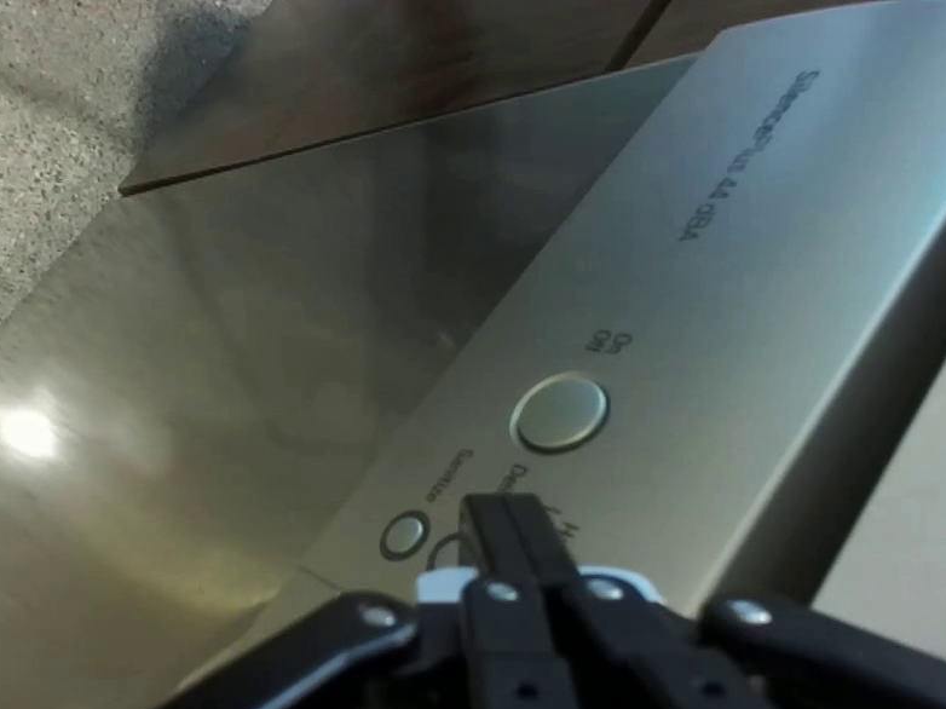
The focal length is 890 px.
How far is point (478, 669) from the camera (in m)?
0.103
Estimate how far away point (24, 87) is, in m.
0.820
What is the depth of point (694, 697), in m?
0.096
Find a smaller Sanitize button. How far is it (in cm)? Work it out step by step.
Pixel: (404, 535)
Endpoints: (383, 556), (425, 514)
Span in the image = √((425 - 383)² + (556 - 514)²) = 59 px
Real span ≈ 1.4 cm
Depth = focal length · real span / span in the image = 890 · 1.4 / 59 = 21.1 cm
